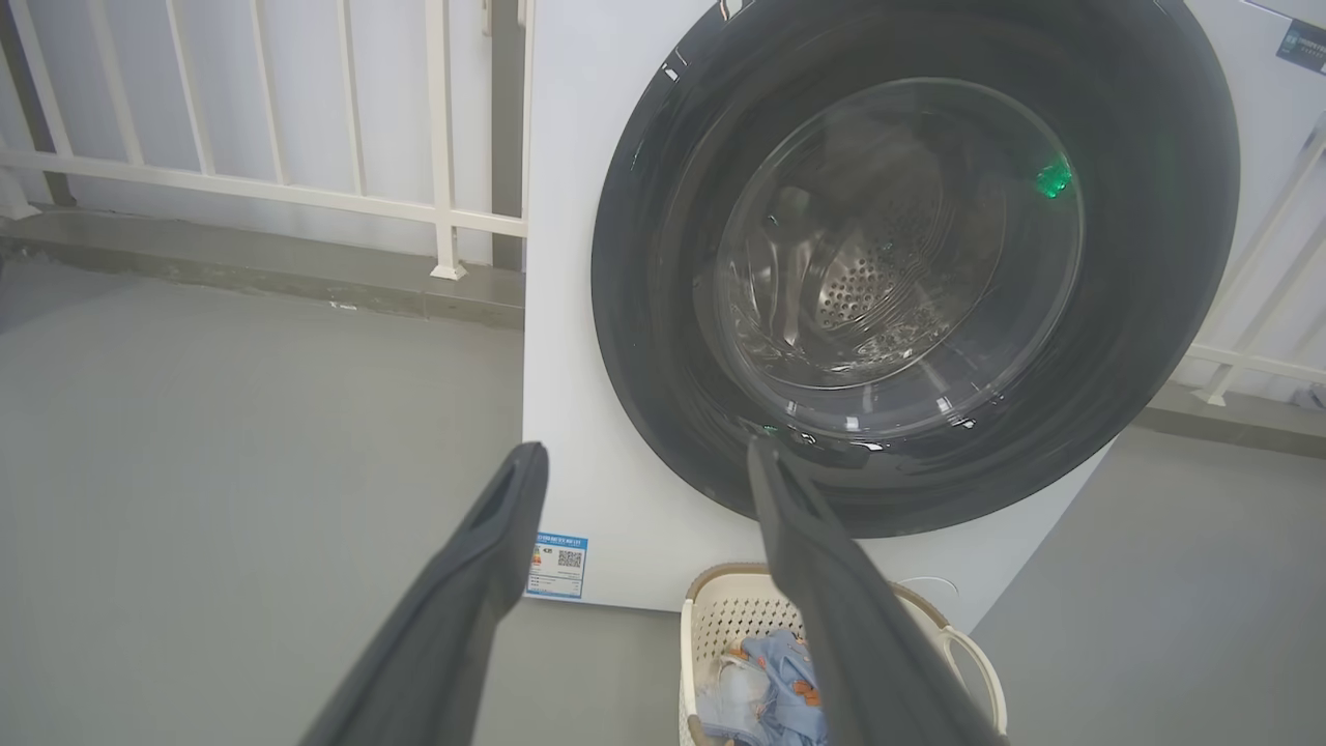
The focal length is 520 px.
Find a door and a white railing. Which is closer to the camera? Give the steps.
Door: at (663, 312), depth ≈ 39.8 cm
White railing: at (312, 197), depth ≈ 109.2 cm
Comparison: 39.8 < 109.2
Closer to the camera: door
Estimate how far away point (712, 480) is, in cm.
46.4
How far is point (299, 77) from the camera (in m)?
0.98
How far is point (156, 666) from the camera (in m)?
0.48
